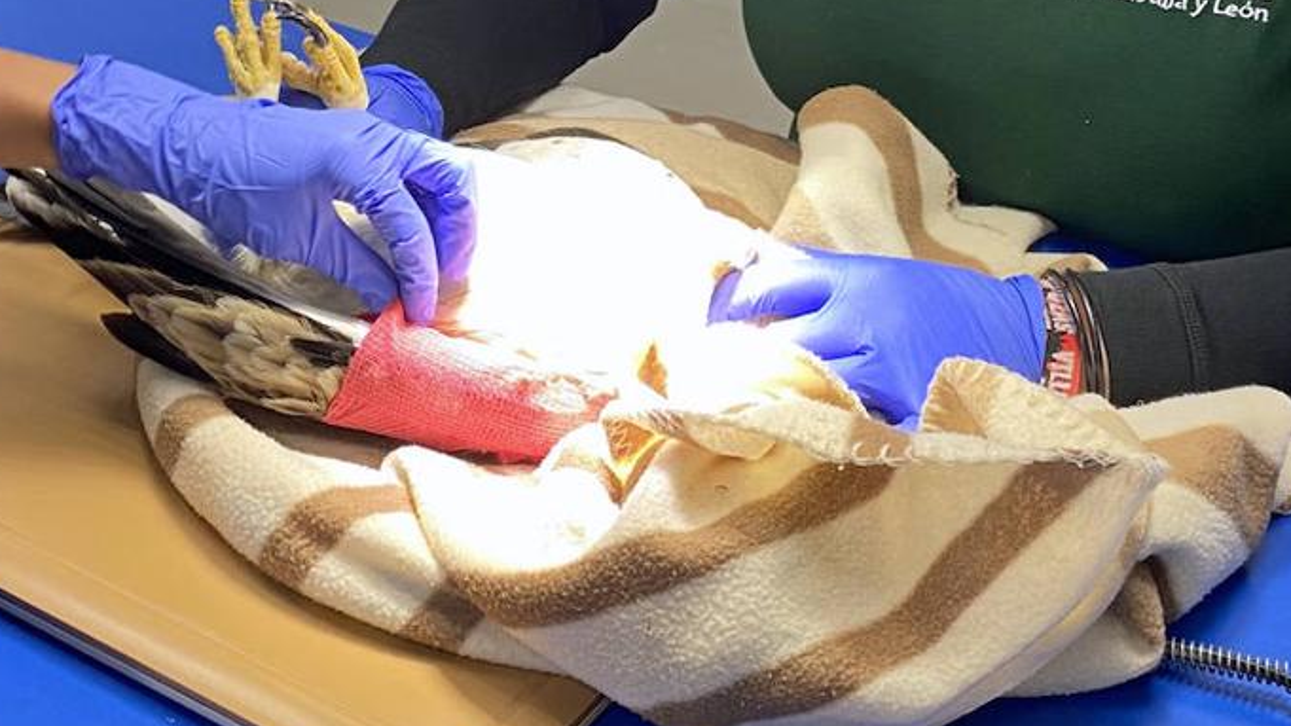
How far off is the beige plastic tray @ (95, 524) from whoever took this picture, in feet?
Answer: 5.0 ft
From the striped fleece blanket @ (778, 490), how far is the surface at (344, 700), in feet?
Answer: 0.7 ft
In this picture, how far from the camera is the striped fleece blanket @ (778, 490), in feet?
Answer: 4.6 ft
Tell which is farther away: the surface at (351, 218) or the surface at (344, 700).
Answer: the surface at (351, 218)
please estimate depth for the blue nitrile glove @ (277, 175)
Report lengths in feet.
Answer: 5.4 ft
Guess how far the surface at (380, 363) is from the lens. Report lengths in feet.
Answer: 5.0 ft
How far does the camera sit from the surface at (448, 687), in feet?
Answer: 4.7 ft
